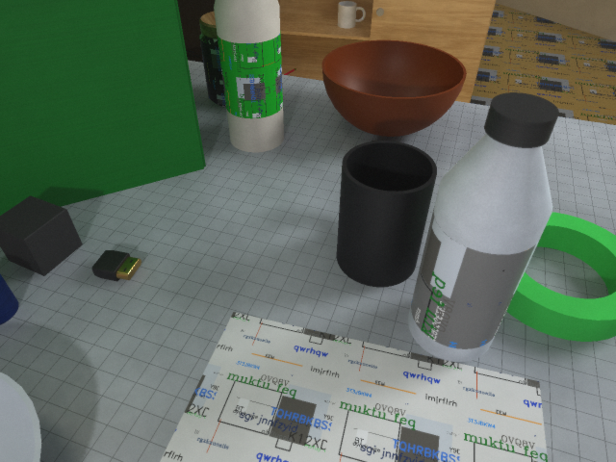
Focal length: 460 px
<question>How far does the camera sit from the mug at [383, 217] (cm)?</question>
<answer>Close to 31 centimetres.</answer>
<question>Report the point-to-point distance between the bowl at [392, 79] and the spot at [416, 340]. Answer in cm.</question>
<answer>Somewhere around 37 centimetres.</answer>
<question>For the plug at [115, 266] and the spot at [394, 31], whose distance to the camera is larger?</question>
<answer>the spot at [394, 31]</answer>
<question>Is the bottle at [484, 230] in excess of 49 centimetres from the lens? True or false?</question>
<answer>False</answer>
